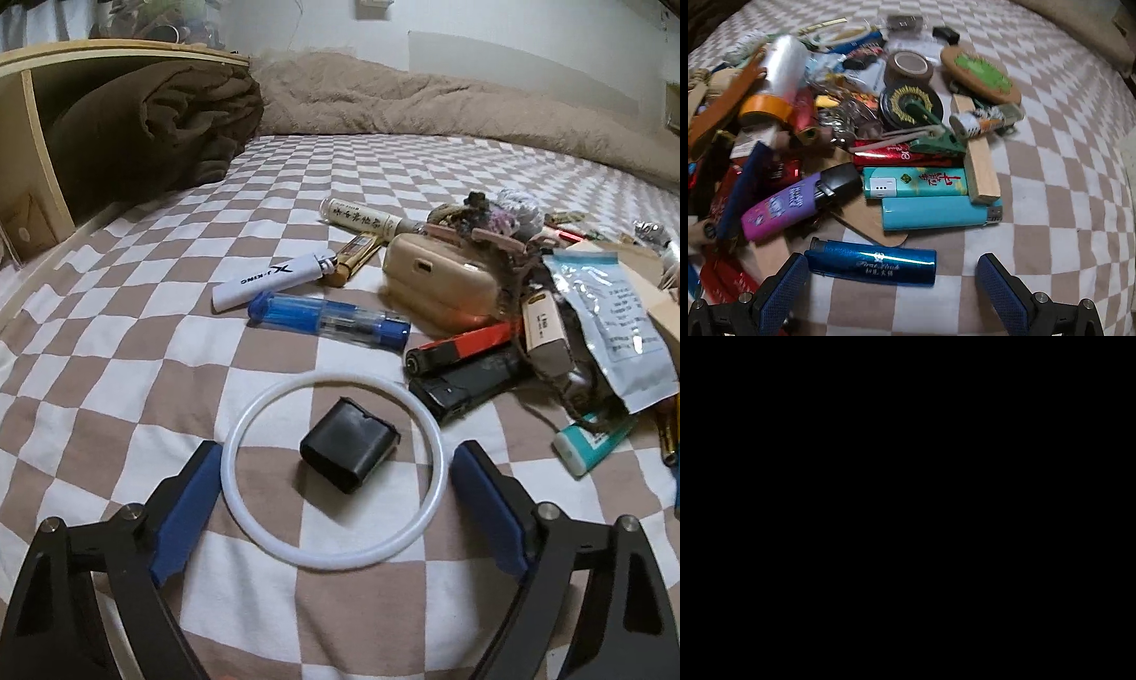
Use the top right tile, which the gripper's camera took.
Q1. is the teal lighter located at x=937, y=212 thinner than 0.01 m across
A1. No.

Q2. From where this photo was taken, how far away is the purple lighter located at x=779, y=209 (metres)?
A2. 0.114 m.

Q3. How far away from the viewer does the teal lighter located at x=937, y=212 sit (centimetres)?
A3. 12.7 cm.

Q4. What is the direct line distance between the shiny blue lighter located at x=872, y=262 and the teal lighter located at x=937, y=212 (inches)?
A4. 2.0 in.

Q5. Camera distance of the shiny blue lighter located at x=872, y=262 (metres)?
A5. 0.117 m.

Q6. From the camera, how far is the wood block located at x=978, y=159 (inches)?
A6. 5.2 in.

